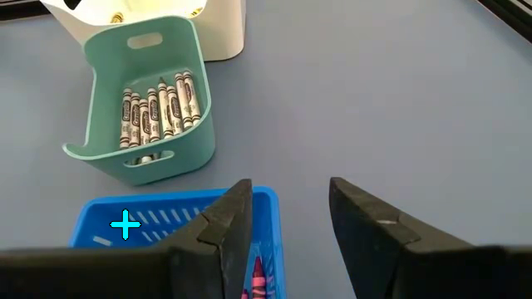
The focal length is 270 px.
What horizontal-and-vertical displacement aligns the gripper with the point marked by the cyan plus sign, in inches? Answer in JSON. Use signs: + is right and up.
{"right_in": -3.9, "up_in": -1.9}
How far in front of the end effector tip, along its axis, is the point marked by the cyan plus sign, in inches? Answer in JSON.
{"estimate_in": 1.8}
